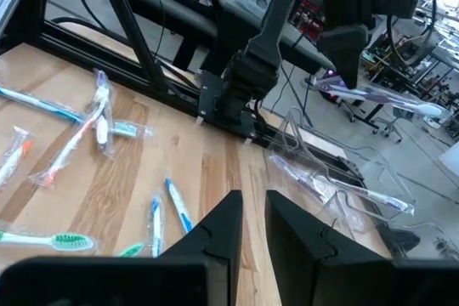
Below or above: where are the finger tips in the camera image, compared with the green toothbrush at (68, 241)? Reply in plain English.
In the camera image, the finger tips are above the green toothbrush at (68, 241).
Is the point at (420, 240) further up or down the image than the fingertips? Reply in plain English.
The point at (420, 240) is further down in the image.
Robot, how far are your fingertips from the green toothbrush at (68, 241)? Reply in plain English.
Right now, the green toothbrush at (68, 241) is 7.7 in from the gripper tips.
